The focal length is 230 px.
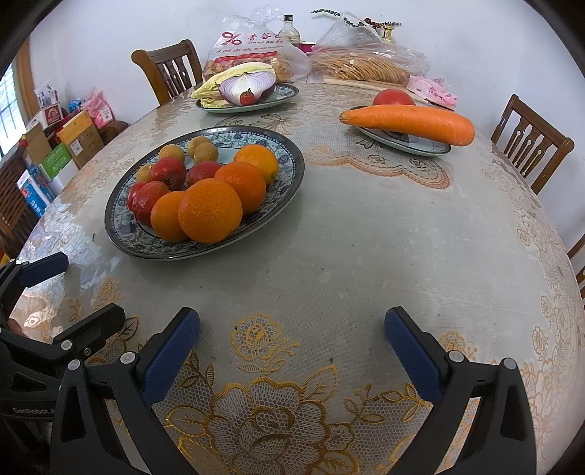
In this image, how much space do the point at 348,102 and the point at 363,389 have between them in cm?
41.7

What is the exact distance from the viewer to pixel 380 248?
0.469 feet

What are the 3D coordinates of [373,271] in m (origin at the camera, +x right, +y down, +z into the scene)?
(0.049, 0.016, 0.132)

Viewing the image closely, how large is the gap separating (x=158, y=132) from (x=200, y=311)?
0.32 metres

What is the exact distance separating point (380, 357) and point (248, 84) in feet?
1.16

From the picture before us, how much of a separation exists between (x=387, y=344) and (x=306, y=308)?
0.05m

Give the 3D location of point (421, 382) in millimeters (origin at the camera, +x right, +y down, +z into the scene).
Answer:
(49, 52, 64)

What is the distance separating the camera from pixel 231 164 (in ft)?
0.43

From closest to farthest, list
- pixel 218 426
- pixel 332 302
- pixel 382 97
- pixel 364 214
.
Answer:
pixel 218 426 → pixel 332 302 → pixel 364 214 → pixel 382 97

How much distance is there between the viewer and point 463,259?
5.39 inches

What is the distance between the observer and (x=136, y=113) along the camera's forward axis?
1.06 meters

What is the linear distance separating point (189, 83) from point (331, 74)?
0.66 m

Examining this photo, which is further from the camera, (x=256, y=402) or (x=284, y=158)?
(x=284, y=158)

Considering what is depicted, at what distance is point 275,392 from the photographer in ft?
0.30

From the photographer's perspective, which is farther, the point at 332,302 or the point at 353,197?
the point at 353,197

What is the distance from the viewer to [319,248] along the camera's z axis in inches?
5.62

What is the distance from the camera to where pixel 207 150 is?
176 mm

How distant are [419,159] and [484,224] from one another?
0.11m

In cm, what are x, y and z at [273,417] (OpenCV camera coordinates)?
(-0.9, 8.1, 8.3)

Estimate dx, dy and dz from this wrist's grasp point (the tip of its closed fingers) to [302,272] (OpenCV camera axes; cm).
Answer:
(0.4, -2.0, 0.3)

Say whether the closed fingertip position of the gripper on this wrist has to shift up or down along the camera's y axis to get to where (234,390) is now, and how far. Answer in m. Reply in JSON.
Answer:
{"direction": "down", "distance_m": 0.034}

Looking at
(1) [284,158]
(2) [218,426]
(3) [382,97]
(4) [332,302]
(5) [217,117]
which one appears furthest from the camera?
(5) [217,117]

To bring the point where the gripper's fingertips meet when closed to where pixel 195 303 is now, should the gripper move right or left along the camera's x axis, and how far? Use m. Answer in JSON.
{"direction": "left", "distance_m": 0.058}

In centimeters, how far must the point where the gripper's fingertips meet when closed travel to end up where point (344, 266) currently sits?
3.9

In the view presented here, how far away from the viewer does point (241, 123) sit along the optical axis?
0.877ft

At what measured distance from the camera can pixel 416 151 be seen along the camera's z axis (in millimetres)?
206

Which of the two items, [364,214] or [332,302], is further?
[364,214]
